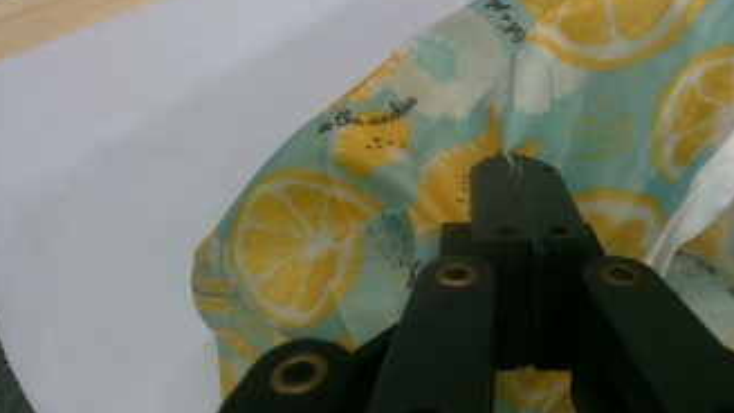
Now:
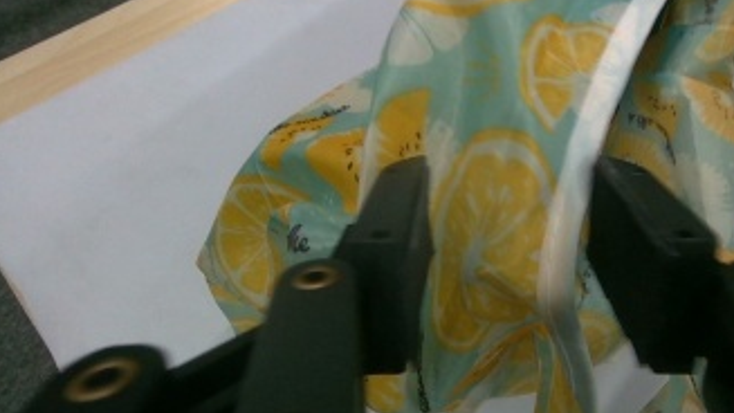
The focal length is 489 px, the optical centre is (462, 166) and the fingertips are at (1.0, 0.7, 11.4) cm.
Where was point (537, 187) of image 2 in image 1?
[643, 235]
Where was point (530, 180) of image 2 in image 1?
[638, 233]
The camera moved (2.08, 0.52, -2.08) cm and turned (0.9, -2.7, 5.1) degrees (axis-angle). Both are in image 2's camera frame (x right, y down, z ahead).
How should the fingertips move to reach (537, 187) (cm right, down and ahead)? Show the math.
Same point in image 1: (643, 235)
Lens distortion: small
With the camera's turn undone = (643, 235) rotated by (-0.9, 2.7, -5.1) degrees = (676, 226)
Disparity in x = 676 − 537 = 139 px
Pixels from centre = 676 − 462 = 214 px
Depth = (focal length × move right − pixels from centre × move ahead) ÷ disparity = (489 × 2.08 − 214 × (-2.08)) ÷ 139 = (1017.12 − (-445.12)) ÷ 139 = 1462.24 ÷ 139 = 10.5 cm
Right of the camera = (x − centre x) × depth ÷ focal length = (537 − 462) × 10.5 ÷ 489 = 1.6 cm
Down from the camera = (y − centre y) × depth ÷ focal length = (187 − 166) × 10.5 ÷ 489 = 0.5 cm
From the fingertips = (right, down, depth) − fingertips = (1.6, 0.5, 10.5) − (1.0, 0.7, 11.4) = (0.6, -0.2, -0.9) cm
Between the fingers? yes
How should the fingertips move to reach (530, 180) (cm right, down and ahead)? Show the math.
Same point in image 1: (638, 233)
Lens distortion: small
With the camera's turn undone = (638, 233) rotated by (-0.9, 2.7, -5.1) degrees = (671, 225)
Disparity in x = 671 − 530 = 141 px
Pixels from centre = 671 − 462 = 209 px
Depth = (focal length × move right − pixels from centre × move ahead) ÷ disparity = (489 × 2.08 − 209 × (-2.08)) ÷ 141 = (1017.12 − (-434.72)) ÷ 141 = 1451.84 ÷ 141 = 10.3 cm
Right of the camera = (x − centre x) × depth ÷ focal length = (530 − 462) × 10.3 ÷ 489 = 1.4 cm
Down from the camera = (y − centre y) × depth ÷ focal length = (180 − 166) × 10.3 ÷ 489 = 0.3 cm
From the fingertips = (right, down, depth) − fingertips = (1.4, 0.3, 10.3) − (1.0, 0.7, 11.4) = (0.4, -0.4, -1.1) cm
Between the fingers? yes
